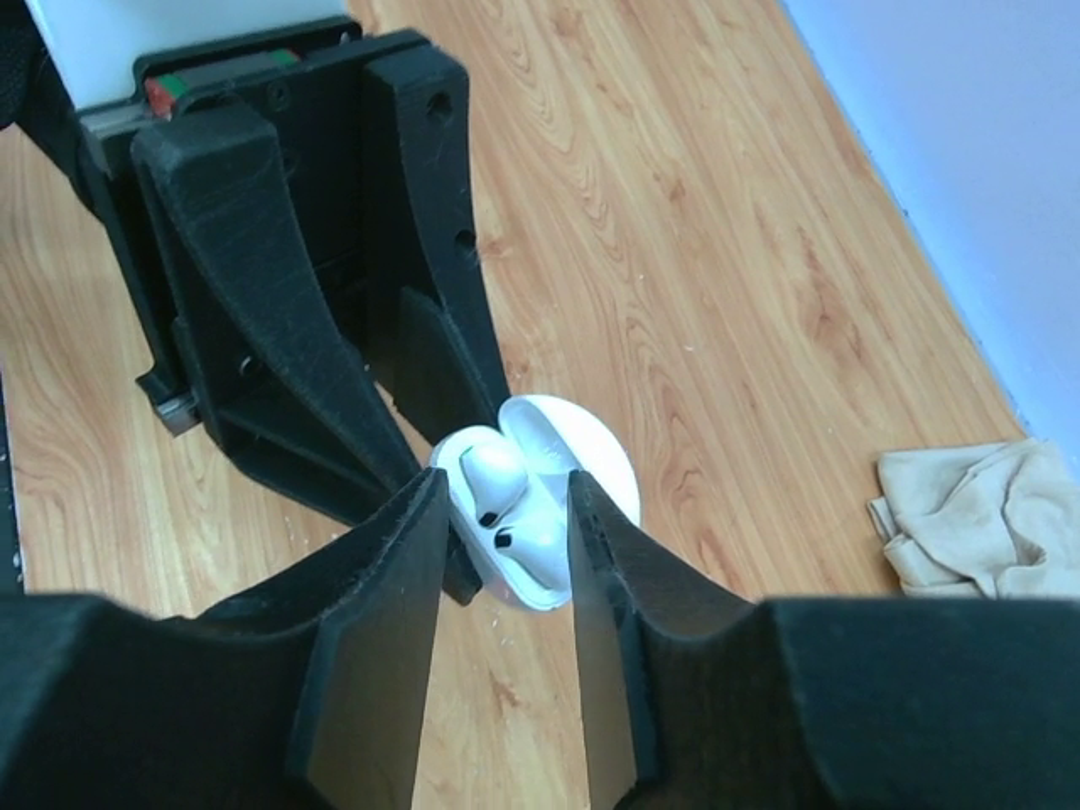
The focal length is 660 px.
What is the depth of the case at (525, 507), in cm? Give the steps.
True size ≈ 4.4 cm
Opposite edges: (462, 541), (626, 454)
Size in pixels = sqrt((626 - 462)^2 + (541 - 454)^2) = 186 px
Distance = focal length * true size / size in pixels = 660 * 4.4 / 186 = 15.6 cm
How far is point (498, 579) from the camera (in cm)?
15.5
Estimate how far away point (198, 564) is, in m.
0.328
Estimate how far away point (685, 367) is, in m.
0.472
